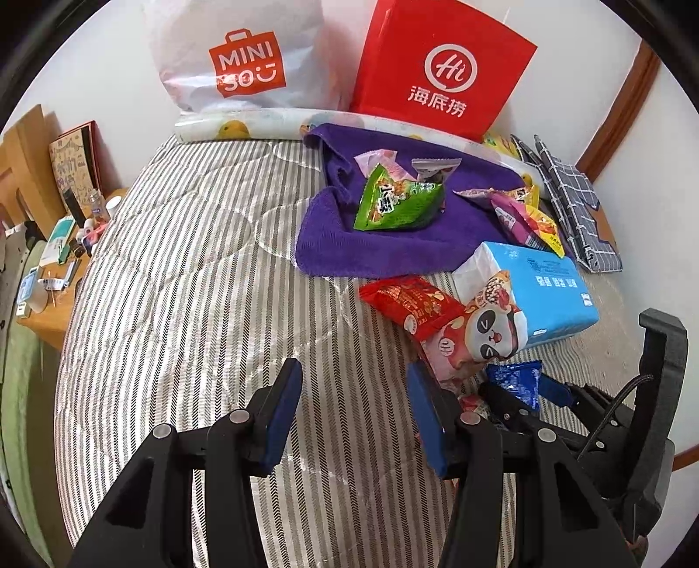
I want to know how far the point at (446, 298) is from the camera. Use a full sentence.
The point at (446, 298) appears at a camera distance of 19.0 cm.

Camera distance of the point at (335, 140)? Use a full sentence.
The distance from the camera to the point at (335, 140) is 28.8 cm.

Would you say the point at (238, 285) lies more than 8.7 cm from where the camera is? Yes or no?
yes

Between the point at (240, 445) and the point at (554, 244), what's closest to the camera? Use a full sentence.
The nearer to the camera, of the point at (240, 445) and the point at (554, 244), is the point at (240, 445).

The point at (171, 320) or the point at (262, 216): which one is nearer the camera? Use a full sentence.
Of the point at (262, 216) and the point at (171, 320), the one nearer the lens is the point at (171, 320).

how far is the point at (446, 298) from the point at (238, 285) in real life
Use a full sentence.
The straight-line distance between the point at (238, 285) and the point at (446, 298) is 15.6 cm.

